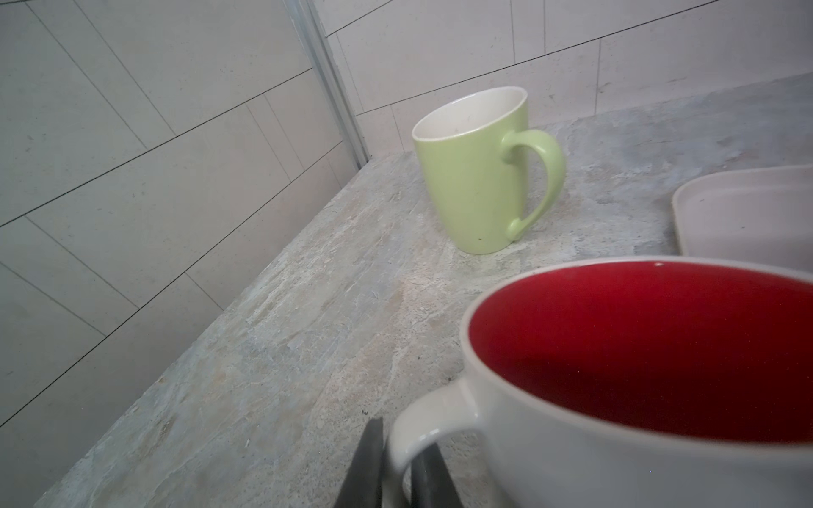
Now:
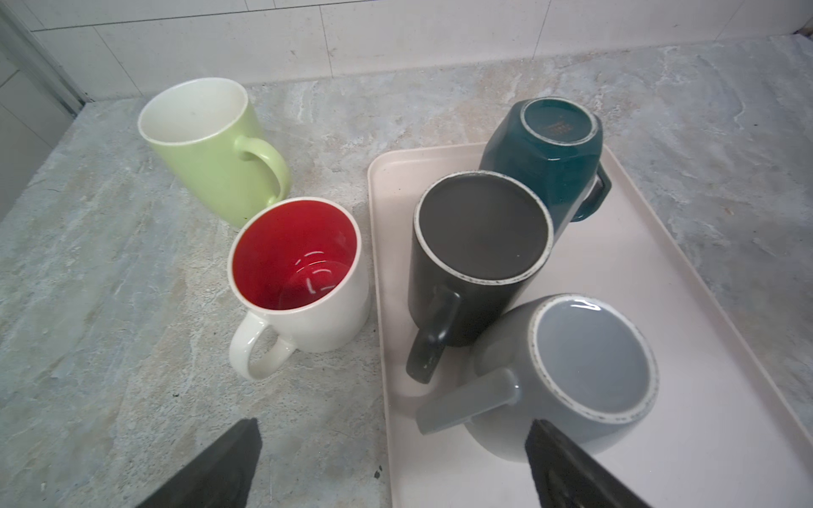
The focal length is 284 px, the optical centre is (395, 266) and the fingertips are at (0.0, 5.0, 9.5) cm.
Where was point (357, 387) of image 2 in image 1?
out of view
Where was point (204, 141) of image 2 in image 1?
[471, 134]
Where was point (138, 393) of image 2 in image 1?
[335, 391]
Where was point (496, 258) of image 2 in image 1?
out of view
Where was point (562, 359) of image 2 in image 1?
out of view
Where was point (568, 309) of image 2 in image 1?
out of view
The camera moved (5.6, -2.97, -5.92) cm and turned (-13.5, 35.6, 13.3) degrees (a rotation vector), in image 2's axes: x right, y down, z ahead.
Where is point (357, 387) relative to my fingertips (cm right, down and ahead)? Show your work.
Same point in image 1: out of view, so can't triangulate
Depth ≈ 21.4 cm
Right of the camera ≈ -2.9 cm
Down from the camera ≈ 8.5 cm
Offset = (right, down, depth) - fingertips = (-2.9, 8.5, 21.4) - (0.0, 5.0, 9.5) = (-2.9, 3.5, 11.9) cm
Would the fingertips close on that exact spot? no
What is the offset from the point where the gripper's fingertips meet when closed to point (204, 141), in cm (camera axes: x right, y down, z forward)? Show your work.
Same point in image 1: (471, 134)
Lens distortion: small
Without the rotation = (471, 134) rotated by (13.5, -35.6, -13.3) degrees = (234, 31)
Parallax in y = 31 - 141 = -110 px
Pixels from centre = 31 - 266 = -235 px
Depth = (focal length × move down - pixels from centre × move ahead) / parallax = (284 × (-2.97) - (-235) × (-5.92)) / (-110) = (-843.48 - 1391.2) / (-110) = -2234.68 / (-110) = 20.3 cm
Right of the camera ≈ -13.6 cm
Down from the camera ≈ -8.4 cm
Offset = (right, down, depth) - fingertips = (-13.6, -8.4, 20.3) - (0.0, 5.0, 9.5) = (-13.6, -13.4, 10.8) cm
Would the fingertips close on that exact spot? no
